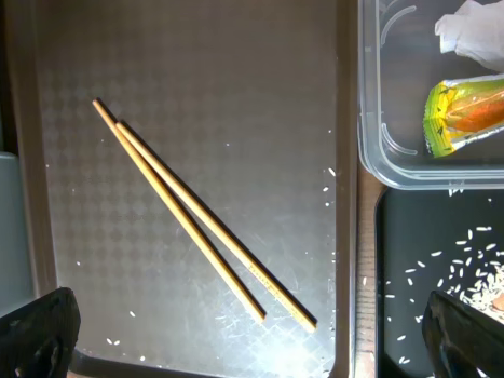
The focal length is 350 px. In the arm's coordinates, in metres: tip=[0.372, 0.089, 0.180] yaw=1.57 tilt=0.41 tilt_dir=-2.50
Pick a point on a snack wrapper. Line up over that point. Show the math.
Snack wrapper: pixel (478, 106)
Where the gripper would land: (307, 214)
Error right in the image ~ 0.107 m
Error up in the image ~ 0.078 m
Image right, in the arm's axes = (cos(yaw), sin(yaw)) = (cos(1.57), sin(1.57)) = (0.001, 1.000)
Image up, in the arm's axes = (-sin(yaw), cos(yaw)) = (-1.000, 0.001)
Move = error right * image right + error up * image up = 0.107 * (0.001, 1.000) + 0.078 * (-1.000, 0.001) = (-0.078, 0.107) m
Target = tip + move = (0.372, 0.089) + (-0.078, 0.107) = (0.294, 0.196) m
Length of the move = sqrt((-0.078)**2 + 0.107**2) = 0.132 m
Already lined up (within 0.02 m)? 0.132 >= 0.02, so no
